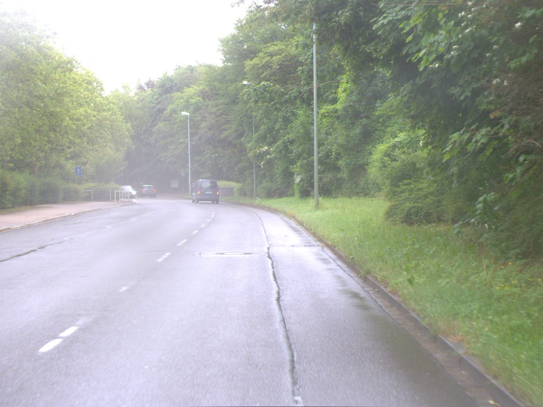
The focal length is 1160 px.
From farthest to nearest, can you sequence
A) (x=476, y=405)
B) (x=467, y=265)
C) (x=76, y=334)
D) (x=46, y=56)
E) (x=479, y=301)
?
(x=46, y=56)
(x=467, y=265)
(x=479, y=301)
(x=76, y=334)
(x=476, y=405)

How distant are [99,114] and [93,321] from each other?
2655 inches

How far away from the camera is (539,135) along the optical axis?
13158 mm

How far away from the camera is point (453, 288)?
13013 millimetres

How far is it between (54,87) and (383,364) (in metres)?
52.5

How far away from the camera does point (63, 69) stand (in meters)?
61.4

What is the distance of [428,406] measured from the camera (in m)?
7.86

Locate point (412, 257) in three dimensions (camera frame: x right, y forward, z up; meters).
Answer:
(2.10, 17.25, -0.80)

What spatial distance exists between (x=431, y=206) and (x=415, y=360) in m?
18.2

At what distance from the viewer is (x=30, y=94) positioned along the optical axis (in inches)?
2205

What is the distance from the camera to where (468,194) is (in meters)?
24.2

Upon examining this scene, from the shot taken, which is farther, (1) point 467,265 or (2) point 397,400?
(1) point 467,265

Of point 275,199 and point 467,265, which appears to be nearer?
point 467,265

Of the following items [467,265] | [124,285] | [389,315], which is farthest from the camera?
[124,285]

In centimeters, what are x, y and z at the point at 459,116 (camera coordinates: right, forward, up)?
(337, 2091, 156)

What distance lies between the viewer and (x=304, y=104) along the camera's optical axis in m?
72.9

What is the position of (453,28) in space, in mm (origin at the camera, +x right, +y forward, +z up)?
(1903, 12108, 1811)

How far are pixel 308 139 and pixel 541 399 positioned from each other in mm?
69292

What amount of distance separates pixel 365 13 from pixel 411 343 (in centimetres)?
834

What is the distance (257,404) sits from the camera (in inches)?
307

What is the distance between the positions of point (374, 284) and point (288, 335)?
569 centimetres

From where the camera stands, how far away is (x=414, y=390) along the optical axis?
8477 millimetres
